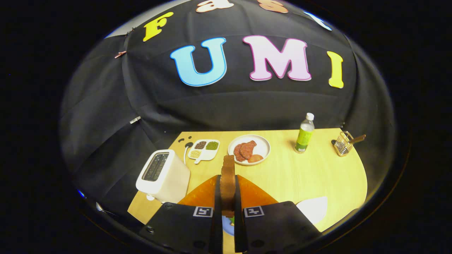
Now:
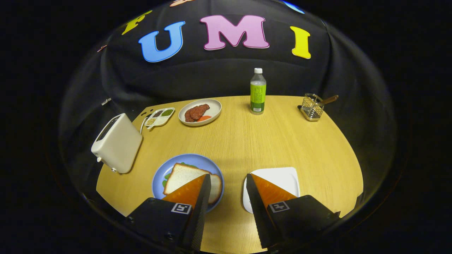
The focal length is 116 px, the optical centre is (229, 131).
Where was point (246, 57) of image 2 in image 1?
[289, 89]
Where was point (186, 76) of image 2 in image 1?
[229, 106]
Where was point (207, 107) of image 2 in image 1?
[255, 144]
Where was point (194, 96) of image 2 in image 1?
[234, 126]
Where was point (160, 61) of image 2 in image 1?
[201, 86]
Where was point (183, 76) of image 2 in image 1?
[225, 105]
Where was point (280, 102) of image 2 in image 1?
[317, 137]
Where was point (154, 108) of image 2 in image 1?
[192, 135]
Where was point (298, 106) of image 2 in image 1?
[332, 141]
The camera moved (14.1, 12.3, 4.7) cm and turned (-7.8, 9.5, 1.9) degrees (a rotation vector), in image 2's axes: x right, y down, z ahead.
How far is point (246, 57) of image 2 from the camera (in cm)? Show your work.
Match in image 1: (289, 89)
Lens distortion: too large to triangulate
Depth ≈ 50.6 cm
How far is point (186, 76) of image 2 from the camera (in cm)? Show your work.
Match in image 1: (229, 106)
Lens distortion: too large to triangulate
Depth ≈ 59.3 cm
